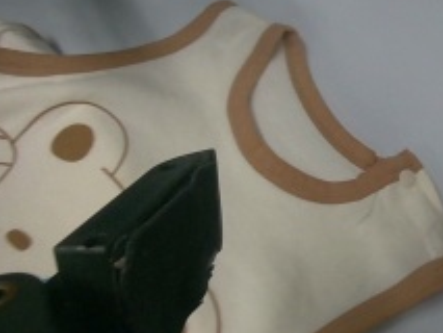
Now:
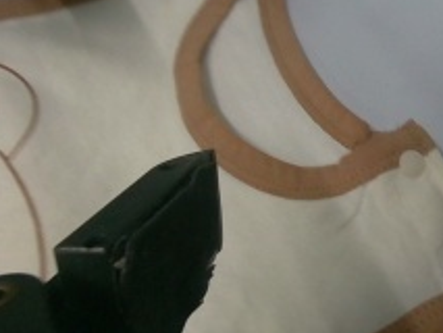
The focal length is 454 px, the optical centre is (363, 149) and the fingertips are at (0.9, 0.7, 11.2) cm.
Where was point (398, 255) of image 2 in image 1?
[400, 239]
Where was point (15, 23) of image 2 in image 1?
[104, 74]
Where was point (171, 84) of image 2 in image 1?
[226, 121]
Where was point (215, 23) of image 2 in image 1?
[255, 77]
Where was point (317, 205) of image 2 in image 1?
[341, 207]
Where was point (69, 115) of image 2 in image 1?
[152, 143]
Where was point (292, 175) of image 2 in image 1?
[322, 187]
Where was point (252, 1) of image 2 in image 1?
[282, 61]
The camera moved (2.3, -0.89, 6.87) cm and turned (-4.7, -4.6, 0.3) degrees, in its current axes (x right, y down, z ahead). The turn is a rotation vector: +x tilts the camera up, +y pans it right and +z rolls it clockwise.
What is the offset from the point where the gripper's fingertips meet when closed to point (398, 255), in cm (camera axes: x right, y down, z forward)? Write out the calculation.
Same point in image 1: (400, 239)
Lens distortion: small
With the camera's turn undone = (400, 239) rotated by (4.7, 4.6, -0.3) degrees = (437, 201)
Parallax in y = 201 - 255 = -54 px
Pixels from centre = 201 - 149 = 52 px
Depth = (focal length × move down - pixels from centre × move ahead) / parallax = (454 × (-0.89) - 52 × 6.87) / (-54) = (-404.06 - 357.24) / (-54) = -761.3 / (-54) = 14.1 cm
Right of the camera = (x - centre x) × depth / focal length = (398 - 363) × 14.1 / 454 = 1.1 cm
Down from the camera = (y - centre y) × depth / focal length = (255 - 149) × 14.1 / 454 = 3.3 cm
Offset = (right, down, depth) - fingertips = (1.1, 3.3, 14.1) - (0.9, 0.7, 11.2) = (0.2, 2.6, 2.9) cm
Between the fingers? no
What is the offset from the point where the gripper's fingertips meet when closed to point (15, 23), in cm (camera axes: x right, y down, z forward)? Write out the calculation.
Same point in image 1: (104, 74)
Lens distortion: small
With the camera's turn undone = (104, 74) rotated by (4.7, 4.6, -0.3) degrees = (146, 40)
Parallax in x = 146 - 15 = 131 px
Pixels from centre = 146 - 363 = -217 px
Depth = (focal length × move right - pixels from centre × move ahead) / parallax = (454 × 2.3 - (-217) × 6.87) / 131 = (1044.2 - (-1490.79)) / 131 = 2534.99 / 131 = 19.4 cm
Right of the camera ≈ -15.1 cm
Down from the camera ≈ -5.4 cm
Offset = (right, down, depth) - fingertips = (-15.1, -5.4, 19.4) - (0.9, 0.7, 11.2) = (-16.0, -6.1, 8.2) cm
Between the fingers? no
